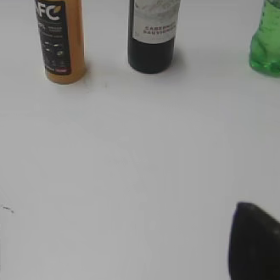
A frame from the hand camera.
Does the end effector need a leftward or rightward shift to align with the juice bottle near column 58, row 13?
left

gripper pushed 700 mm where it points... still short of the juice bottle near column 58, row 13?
No

